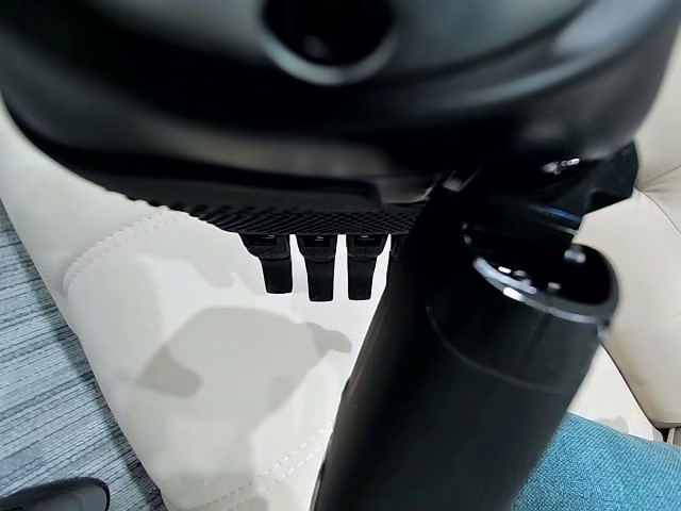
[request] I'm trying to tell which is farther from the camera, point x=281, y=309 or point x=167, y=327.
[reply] Point x=281, y=309.
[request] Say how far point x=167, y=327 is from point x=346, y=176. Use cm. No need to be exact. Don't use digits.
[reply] Twenty centimetres.
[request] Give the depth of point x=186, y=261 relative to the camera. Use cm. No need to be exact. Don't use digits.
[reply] Twenty-three centimetres.
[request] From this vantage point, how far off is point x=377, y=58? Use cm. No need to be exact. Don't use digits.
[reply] Four centimetres.
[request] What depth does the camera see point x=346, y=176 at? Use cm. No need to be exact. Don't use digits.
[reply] Six centimetres.
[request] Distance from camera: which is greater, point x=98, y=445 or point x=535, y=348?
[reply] Point x=98, y=445.
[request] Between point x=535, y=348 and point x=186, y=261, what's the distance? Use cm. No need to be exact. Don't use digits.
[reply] Twenty-three centimetres.
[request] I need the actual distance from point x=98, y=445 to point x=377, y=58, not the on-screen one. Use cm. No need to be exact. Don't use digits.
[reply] Eighty centimetres.
